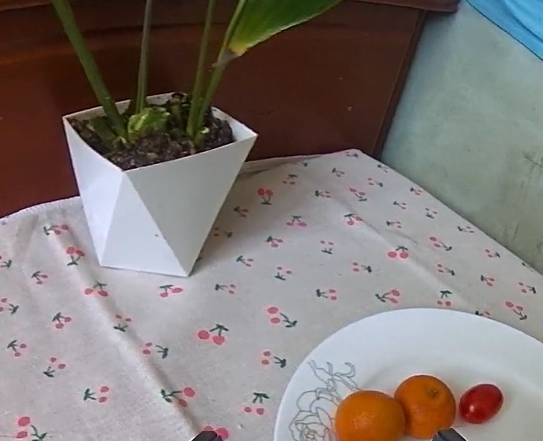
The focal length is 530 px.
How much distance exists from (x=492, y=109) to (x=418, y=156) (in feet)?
0.320

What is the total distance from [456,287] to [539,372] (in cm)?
8.8

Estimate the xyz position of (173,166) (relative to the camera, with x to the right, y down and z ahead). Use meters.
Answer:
(-0.050, -0.028, 0.270)

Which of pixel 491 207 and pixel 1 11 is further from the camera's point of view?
pixel 491 207

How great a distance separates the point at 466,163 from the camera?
470 mm

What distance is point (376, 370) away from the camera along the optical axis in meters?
0.267

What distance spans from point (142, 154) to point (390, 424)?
18.1 cm

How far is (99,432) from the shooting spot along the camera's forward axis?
8.75 inches

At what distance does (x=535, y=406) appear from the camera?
0.264m

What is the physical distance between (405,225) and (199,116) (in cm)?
18.9

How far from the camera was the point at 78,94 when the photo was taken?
12.39 inches

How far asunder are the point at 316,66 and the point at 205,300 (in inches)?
8.47

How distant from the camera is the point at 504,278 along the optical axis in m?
0.366

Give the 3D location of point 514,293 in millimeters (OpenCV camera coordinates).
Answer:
(174, 49, 353)

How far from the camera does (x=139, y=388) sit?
0.245m

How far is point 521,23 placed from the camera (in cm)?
39.0

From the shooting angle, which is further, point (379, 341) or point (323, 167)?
point (323, 167)

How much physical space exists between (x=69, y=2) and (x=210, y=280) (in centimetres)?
18.6

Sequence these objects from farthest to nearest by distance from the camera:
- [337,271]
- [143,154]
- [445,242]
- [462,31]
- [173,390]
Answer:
1. [462,31]
2. [445,242]
3. [337,271]
4. [143,154]
5. [173,390]

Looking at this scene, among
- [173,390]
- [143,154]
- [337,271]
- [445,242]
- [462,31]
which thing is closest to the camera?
[173,390]

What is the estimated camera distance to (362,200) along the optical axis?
16.82 inches

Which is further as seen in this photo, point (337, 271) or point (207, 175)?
point (337, 271)

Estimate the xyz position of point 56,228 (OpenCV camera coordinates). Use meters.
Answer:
(-0.144, 0.001, 0.338)
